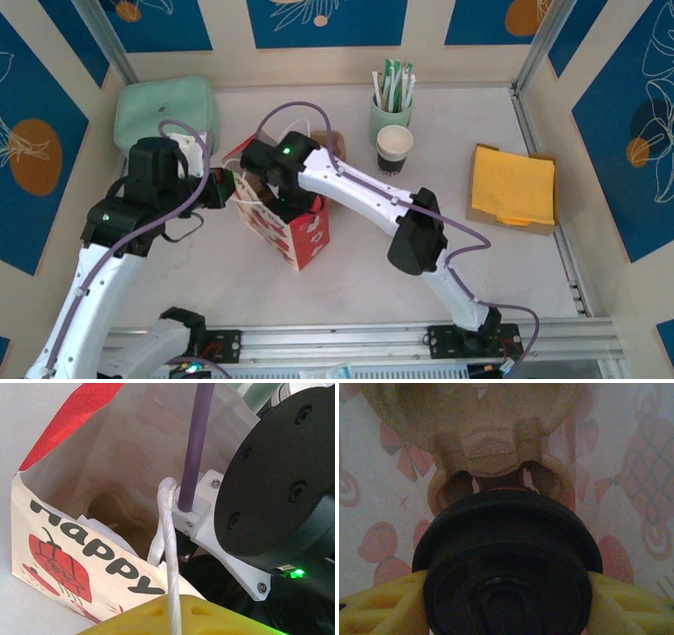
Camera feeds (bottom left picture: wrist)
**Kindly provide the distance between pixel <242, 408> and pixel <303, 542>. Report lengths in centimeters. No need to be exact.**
15 cm.

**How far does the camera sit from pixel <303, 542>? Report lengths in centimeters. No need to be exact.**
8 cm.

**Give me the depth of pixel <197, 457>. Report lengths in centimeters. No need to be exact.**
15 cm.

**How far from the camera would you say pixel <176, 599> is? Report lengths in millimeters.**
78 mm.

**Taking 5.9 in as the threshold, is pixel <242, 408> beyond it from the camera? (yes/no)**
Yes.

